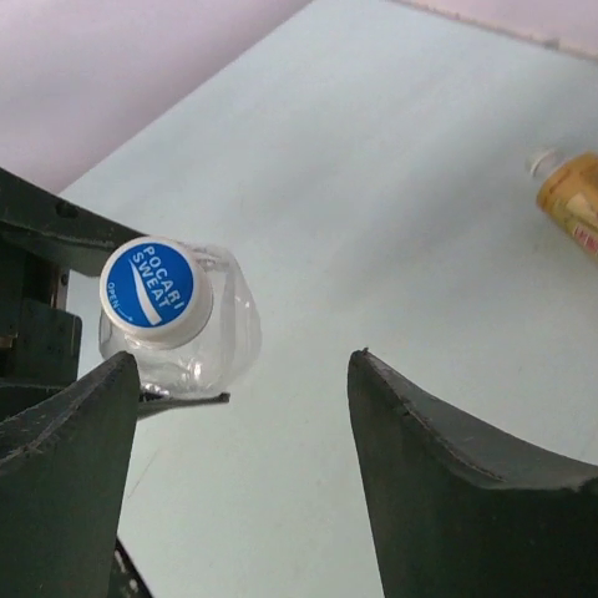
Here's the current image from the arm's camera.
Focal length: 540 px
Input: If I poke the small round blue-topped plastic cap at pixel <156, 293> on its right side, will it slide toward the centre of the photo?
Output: no
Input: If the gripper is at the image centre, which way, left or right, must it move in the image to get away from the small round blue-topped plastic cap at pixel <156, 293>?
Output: right
